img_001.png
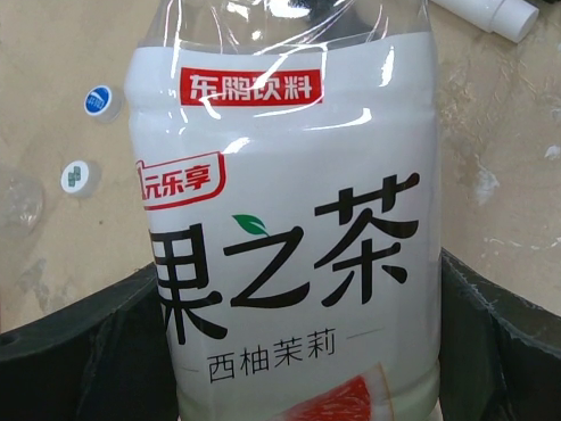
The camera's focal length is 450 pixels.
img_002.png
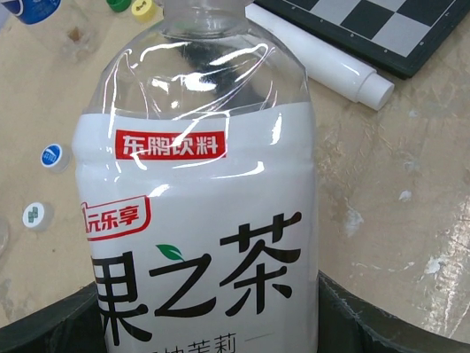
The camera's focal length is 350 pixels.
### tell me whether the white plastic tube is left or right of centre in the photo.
Right

